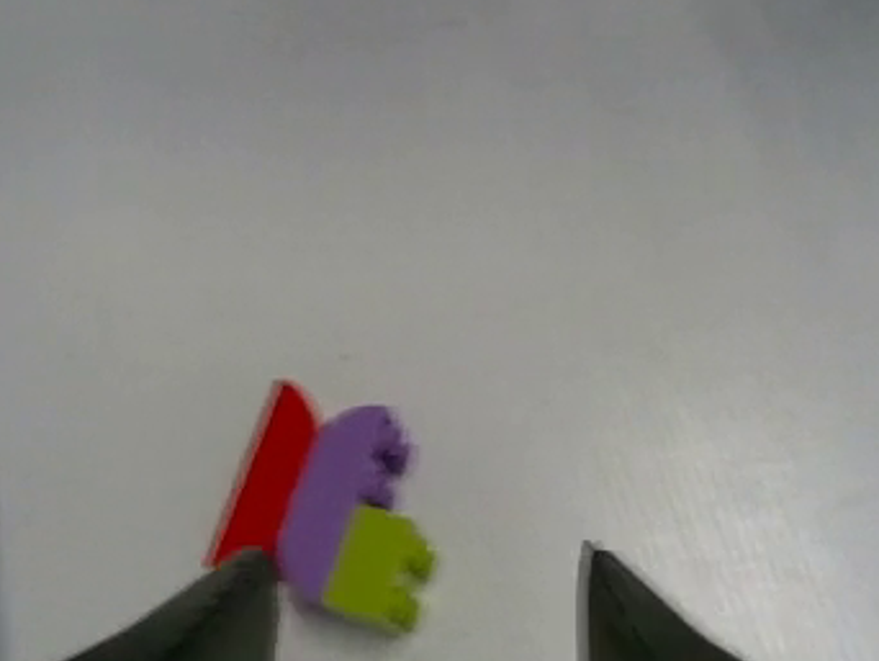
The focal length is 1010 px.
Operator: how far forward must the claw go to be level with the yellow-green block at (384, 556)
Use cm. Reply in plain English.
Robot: Looks like 8.4cm.
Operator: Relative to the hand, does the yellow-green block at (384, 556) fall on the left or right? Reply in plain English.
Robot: Left.
